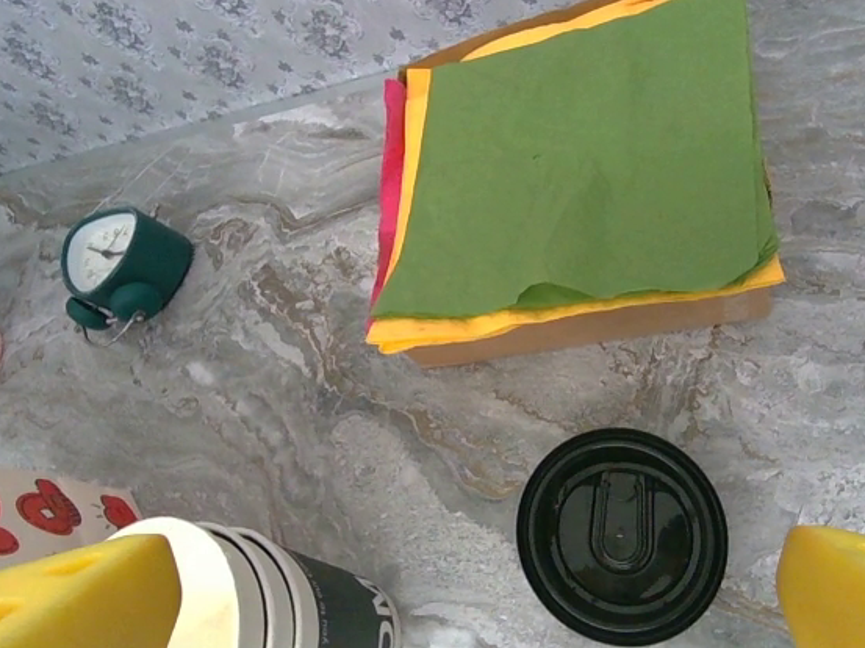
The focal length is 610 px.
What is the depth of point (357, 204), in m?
0.47
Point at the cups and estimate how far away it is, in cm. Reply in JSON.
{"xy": [268, 626], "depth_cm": 21.5}
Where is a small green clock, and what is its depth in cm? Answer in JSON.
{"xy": [122, 263], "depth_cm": 46.3}
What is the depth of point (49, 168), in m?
0.68
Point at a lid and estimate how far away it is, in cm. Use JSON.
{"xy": [621, 536], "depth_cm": 27.8}
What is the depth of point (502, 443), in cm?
34.7
